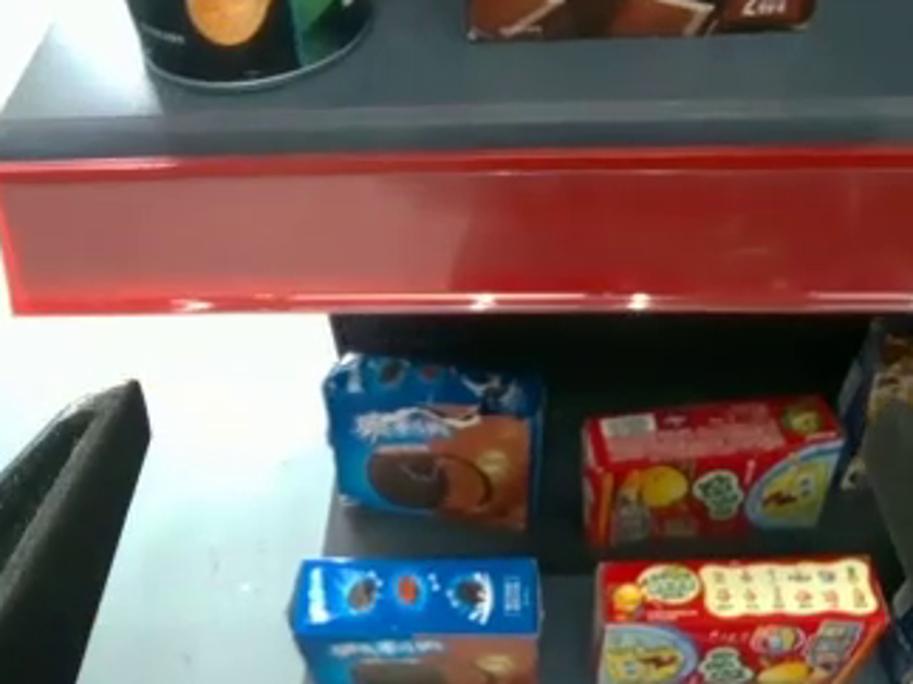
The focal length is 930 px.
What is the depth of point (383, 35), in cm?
24.7
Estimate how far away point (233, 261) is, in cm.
24.3
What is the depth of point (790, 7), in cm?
23.0
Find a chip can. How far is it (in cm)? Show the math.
Location: (247, 21)
Edges: (134, 21), (368, 21)
Size in the image = 368 − 134 = 234 px
Real size ≈ 6.0 cm
Distance = focal length × real size / size in the image = 930 × 6.0 / 234 = 23.8 cm
